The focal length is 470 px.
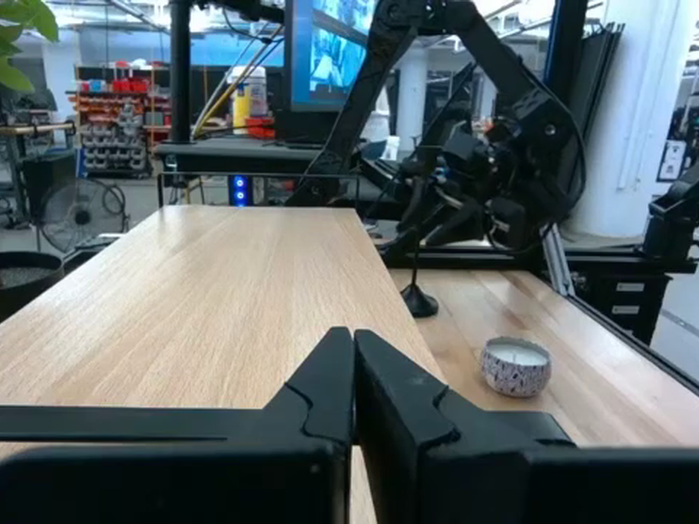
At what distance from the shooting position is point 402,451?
0.229ft

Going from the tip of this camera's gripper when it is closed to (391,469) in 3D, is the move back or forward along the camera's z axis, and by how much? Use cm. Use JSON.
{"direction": "back", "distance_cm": 3.4}

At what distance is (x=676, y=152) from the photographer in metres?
3.531

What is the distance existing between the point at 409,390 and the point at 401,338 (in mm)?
331

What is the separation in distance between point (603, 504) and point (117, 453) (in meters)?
0.038

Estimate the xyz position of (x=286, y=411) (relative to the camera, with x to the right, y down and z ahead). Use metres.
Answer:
(-0.009, 0.021, 0.067)

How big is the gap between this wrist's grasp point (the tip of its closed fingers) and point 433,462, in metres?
0.052

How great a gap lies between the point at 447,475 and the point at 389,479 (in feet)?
0.084

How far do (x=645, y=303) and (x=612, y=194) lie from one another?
324.8 cm

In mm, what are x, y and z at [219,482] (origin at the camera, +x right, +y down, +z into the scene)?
(-10, 17, 35)

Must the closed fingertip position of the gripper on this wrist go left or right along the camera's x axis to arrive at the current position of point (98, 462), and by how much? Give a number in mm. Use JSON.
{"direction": "left", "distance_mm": 20}

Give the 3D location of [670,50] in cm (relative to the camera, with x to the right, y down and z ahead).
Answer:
(213.6, -141.6, 330.9)

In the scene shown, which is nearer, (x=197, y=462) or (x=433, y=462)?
(x=197, y=462)

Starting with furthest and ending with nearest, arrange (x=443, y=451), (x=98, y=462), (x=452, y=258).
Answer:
(x=452, y=258), (x=443, y=451), (x=98, y=462)

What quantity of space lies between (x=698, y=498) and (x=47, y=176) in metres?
3.745

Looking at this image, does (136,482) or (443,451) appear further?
(443,451)

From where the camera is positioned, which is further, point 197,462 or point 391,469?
point 391,469

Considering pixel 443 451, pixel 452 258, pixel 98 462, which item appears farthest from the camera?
pixel 452 258

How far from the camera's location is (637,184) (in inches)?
141.03

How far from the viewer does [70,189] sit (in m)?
3.023

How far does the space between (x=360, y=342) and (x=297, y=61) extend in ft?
2.641

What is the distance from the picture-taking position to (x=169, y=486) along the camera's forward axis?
3.5cm

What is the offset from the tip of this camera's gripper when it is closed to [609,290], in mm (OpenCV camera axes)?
(433, 28, 713)

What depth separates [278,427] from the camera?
62 mm

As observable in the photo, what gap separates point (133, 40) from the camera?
12.942 ft

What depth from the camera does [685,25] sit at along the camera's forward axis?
325.4 centimetres

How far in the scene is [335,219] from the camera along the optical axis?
2.190 ft
